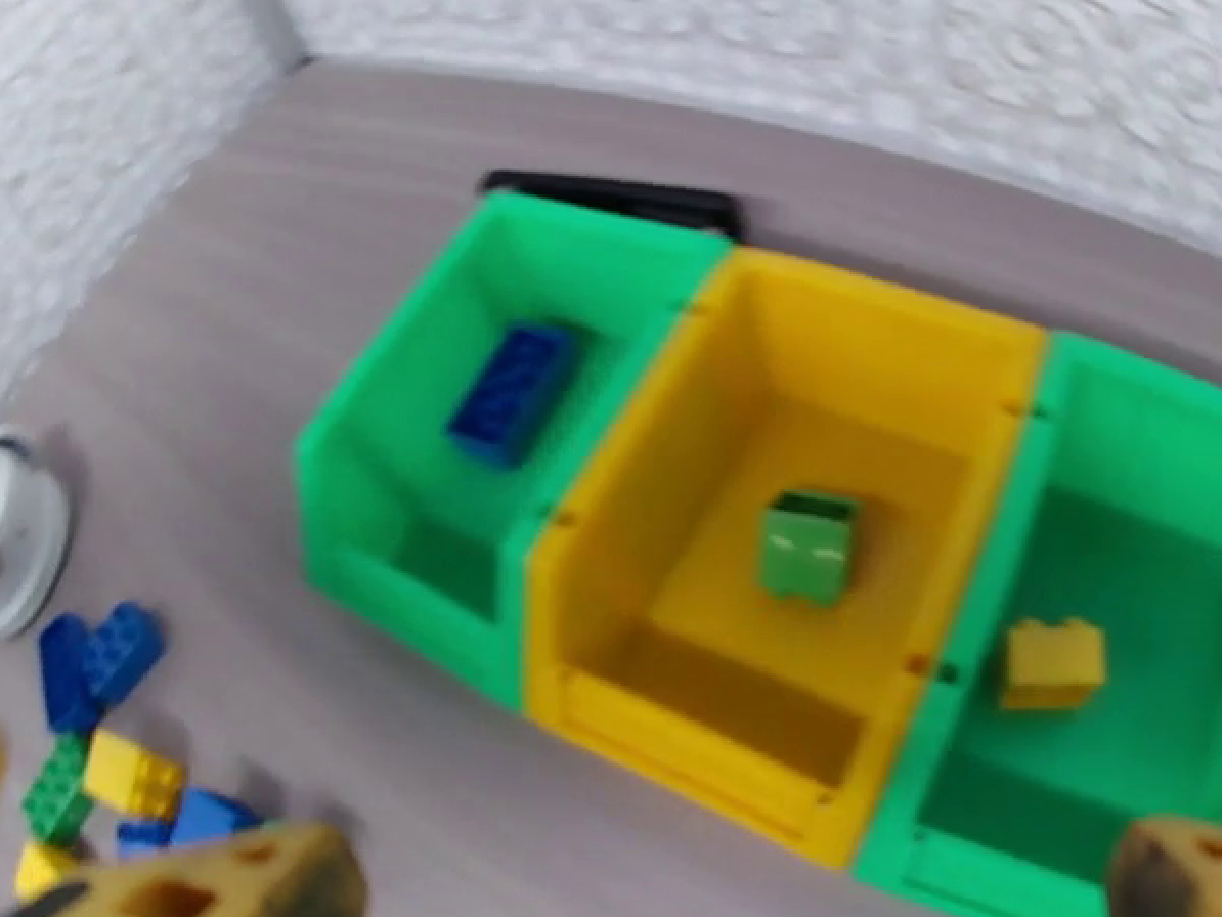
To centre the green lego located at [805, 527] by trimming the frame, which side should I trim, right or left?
left
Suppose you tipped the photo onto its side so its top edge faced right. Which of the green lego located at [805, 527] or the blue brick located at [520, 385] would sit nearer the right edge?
the blue brick
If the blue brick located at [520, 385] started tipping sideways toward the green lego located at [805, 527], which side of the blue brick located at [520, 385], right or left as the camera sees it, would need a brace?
right
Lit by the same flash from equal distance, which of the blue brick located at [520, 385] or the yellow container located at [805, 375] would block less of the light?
the blue brick
